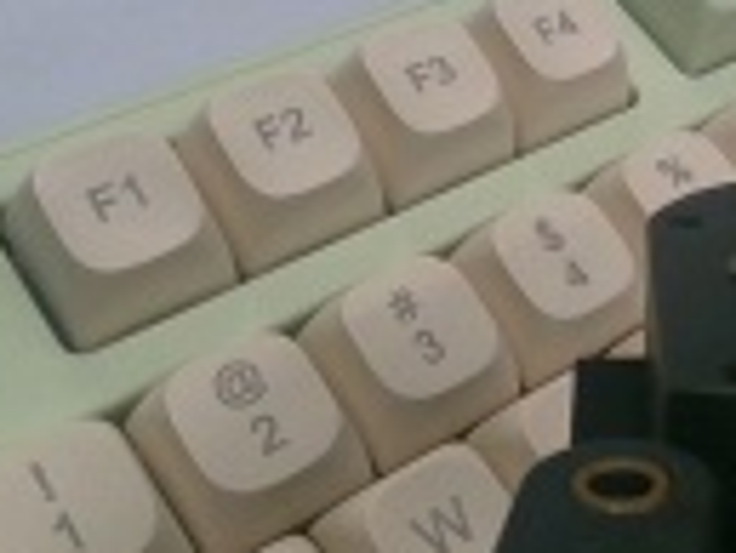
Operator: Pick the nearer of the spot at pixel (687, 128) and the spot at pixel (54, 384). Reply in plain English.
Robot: For the spot at pixel (687, 128) versus the spot at pixel (54, 384), closer to the camera is the spot at pixel (54, 384).
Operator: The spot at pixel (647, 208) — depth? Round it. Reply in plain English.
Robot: Seen from the camera, the spot at pixel (647, 208) lies at a depth of 14 cm.
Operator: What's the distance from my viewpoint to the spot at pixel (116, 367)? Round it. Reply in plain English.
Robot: The spot at pixel (116, 367) has a depth from the camera of 13 cm.
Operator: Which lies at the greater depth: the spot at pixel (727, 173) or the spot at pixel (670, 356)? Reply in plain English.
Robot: Of the pair the spot at pixel (727, 173) and the spot at pixel (670, 356), the one farther out is the spot at pixel (727, 173).
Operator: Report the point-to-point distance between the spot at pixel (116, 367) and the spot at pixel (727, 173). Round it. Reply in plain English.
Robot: The spot at pixel (116, 367) and the spot at pixel (727, 173) sit about 7 cm from each other.
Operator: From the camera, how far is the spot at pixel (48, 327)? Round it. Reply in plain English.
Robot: Seen from the camera, the spot at pixel (48, 327) lies at a depth of 13 cm.
